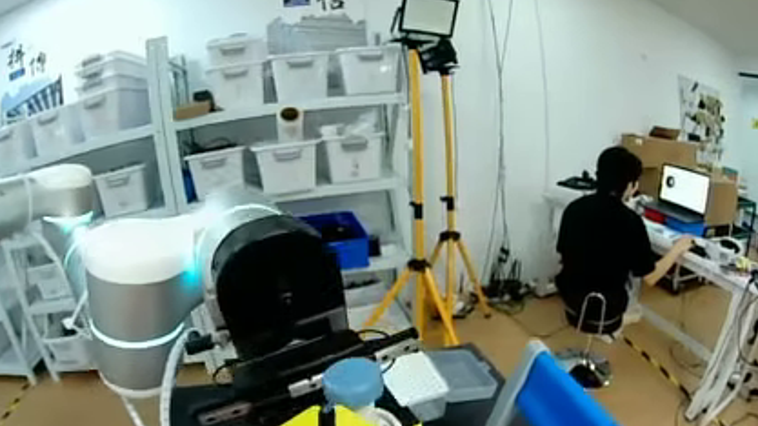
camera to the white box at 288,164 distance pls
166.4 cm.

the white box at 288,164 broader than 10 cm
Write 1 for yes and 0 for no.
1

